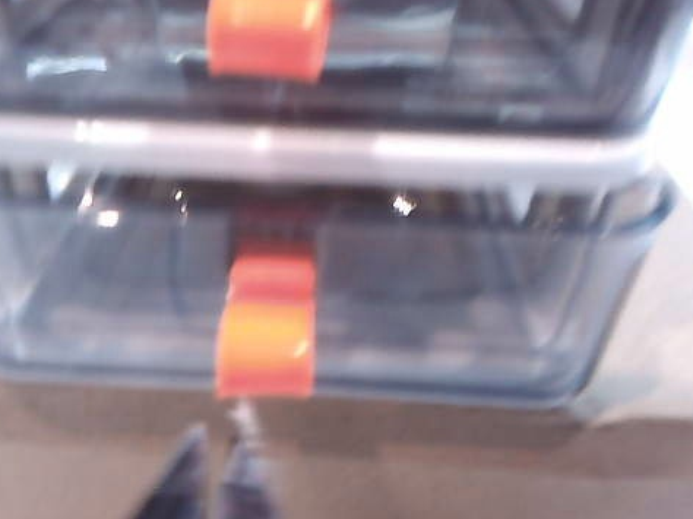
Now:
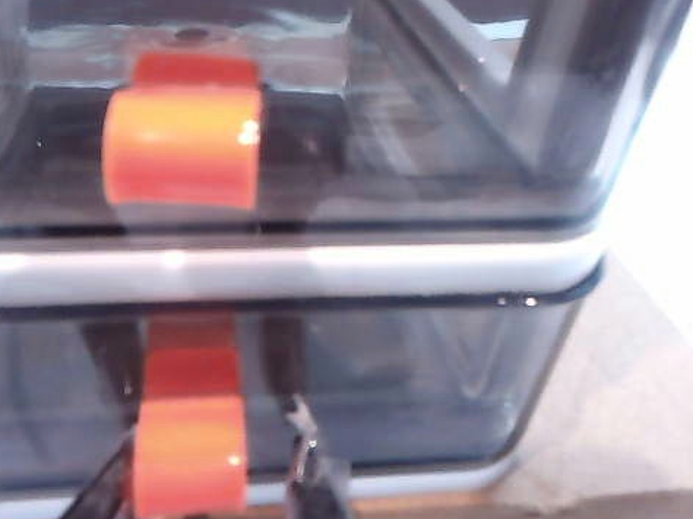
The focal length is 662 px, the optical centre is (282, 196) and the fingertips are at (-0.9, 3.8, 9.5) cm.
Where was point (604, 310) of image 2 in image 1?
[678, 262]
